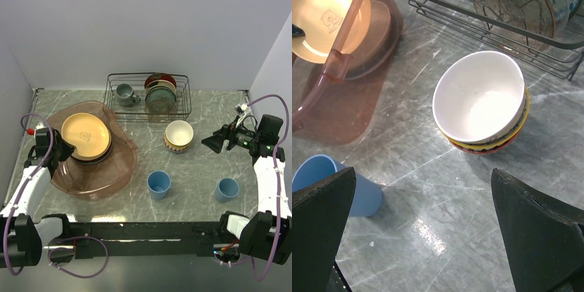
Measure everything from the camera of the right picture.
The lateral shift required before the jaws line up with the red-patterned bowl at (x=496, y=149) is 9.2 centimeters to the right.
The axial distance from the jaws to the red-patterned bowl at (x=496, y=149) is 11.7 centimeters.
